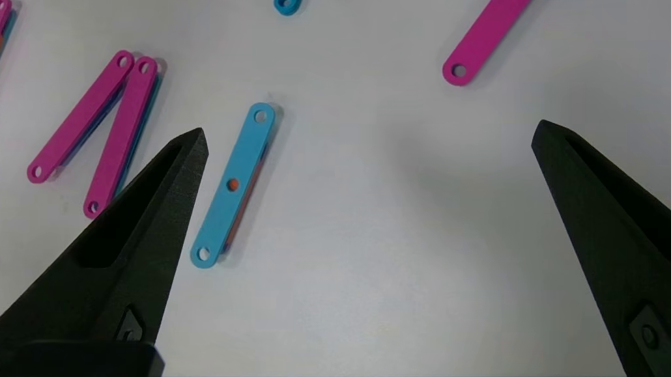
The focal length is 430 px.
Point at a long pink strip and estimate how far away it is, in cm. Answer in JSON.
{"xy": [104, 88], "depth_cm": 32.9}
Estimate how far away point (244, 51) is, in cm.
31.6
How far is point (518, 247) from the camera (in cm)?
24.7
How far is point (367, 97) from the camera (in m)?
0.286
